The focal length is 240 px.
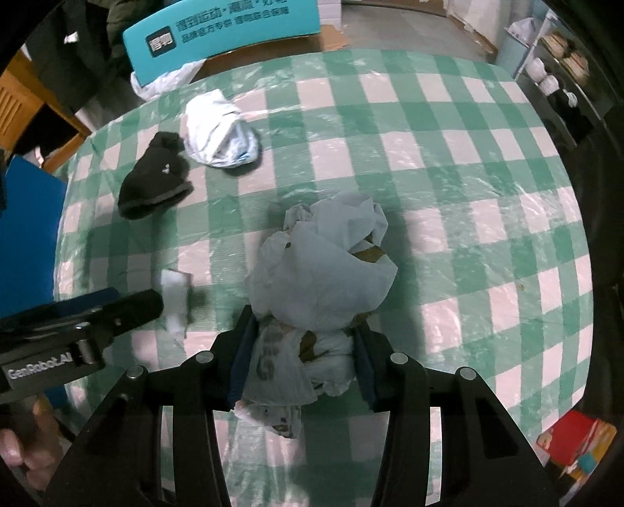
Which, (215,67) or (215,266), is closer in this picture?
(215,266)

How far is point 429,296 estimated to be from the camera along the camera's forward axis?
0.148m

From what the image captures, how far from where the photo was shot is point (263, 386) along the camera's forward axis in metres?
0.091

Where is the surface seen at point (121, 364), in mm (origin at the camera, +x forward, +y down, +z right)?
(155, 102, -164)

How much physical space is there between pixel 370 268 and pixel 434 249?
0.312ft

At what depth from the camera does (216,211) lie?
18.0 cm

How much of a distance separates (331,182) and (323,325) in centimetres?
11.8

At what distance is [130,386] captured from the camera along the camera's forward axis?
0.054m

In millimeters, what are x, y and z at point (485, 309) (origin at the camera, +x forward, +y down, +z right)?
(137, 43, 136)

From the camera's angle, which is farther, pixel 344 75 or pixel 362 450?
pixel 344 75

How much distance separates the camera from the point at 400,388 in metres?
0.062

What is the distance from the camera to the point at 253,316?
0.104 metres

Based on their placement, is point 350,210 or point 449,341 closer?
point 350,210

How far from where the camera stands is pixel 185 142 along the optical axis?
6.76 inches

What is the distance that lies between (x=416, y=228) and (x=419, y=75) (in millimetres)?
162

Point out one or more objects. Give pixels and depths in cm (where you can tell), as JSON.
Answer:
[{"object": "folded white cloth", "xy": [222, 132], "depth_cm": 13.4}, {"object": "round bench", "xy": [448, 163], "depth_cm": 16.3}, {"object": "teal printed box", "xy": [218, 35]}]

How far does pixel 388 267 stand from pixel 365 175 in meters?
0.102

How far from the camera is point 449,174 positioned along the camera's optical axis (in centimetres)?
16.1
